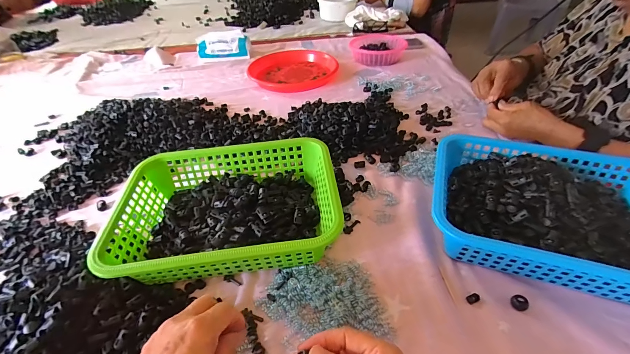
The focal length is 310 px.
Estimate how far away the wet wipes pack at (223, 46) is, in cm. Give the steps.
Edges: (196, 48), (250, 43)
Actual size: about 17.2 cm
Size in the image = sqrt((250 - 196)^2 + (48 - 43)^2) = 54 px
Distance from the camera = focal length * actual size / size in the image = 310 * 17.2 / 54 = 98.7 cm
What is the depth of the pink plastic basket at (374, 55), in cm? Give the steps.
Edges: (348, 46), (408, 46)
Actual size: about 18.1 cm
Size in the image = 408 - 348 = 60 px
Distance from the camera = focal length * actual size / size in the image = 310 * 18.1 / 60 = 93.5 cm
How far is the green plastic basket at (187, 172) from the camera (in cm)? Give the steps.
Edges: (90, 247), (343, 215)
Actual size: about 37.1 cm
Size in the image = sqrt((343 - 90)^2 + (247 - 215)^2) = 255 px
Distance from the camera = focal length * actual size / size in the image = 310 * 37.1 / 255 = 45.1 cm
